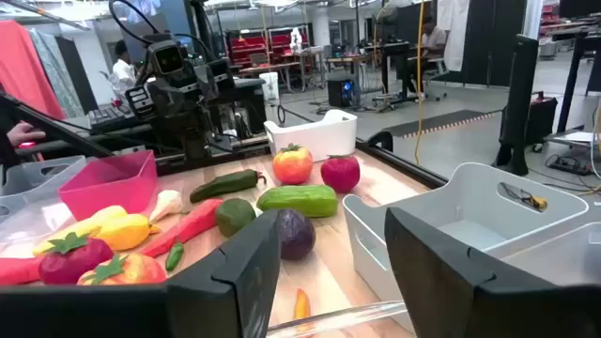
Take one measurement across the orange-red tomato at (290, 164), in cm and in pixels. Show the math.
Physical size ≈ 7.0 cm
Opposite edges: (273, 164), (312, 164)
Size in the image = 312 - 273 = 39 px
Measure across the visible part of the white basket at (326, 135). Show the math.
Physical size ≈ 8.6 cm
Opposite edges: (310, 123), (317, 161)
Size in the image = √((317 - 310)² + (161 - 123)²) = 39 px
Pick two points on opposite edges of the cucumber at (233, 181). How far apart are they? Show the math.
Physical size ≈ 13.4 cm
Opposite edges: (191, 193), (262, 174)
Size in the image = √((262 - 191)² + (193 - 174)²) = 73 px
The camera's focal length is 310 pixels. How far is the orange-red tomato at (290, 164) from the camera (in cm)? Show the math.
Depth = focal length · physical size / size in the image = 310 · 7.0 / 39 = 55.6 cm
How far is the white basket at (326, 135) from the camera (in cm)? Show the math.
Depth = focal length · physical size / size in the image = 310 · 8.6 / 39 = 68.4 cm
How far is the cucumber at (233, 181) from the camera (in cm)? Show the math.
Depth = focal length · physical size / size in the image = 310 · 13.4 / 73 = 56.9 cm
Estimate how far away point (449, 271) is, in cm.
6.7
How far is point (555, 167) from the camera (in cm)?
256.7
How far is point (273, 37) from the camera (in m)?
4.54
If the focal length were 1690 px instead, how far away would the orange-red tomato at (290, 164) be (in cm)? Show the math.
Depth = focal length · physical size / size in the image = 1690 · 7.0 / 39 = 303.3 cm
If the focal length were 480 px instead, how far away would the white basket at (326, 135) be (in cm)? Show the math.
Depth = focal length · physical size / size in the image = 480 · 8.6 / 39 = 105.8 cm
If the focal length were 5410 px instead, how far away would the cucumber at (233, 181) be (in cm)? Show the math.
Depth = focal length · physical size / size in the image = 5410 · 13.4 / 73 = 993.1 cm
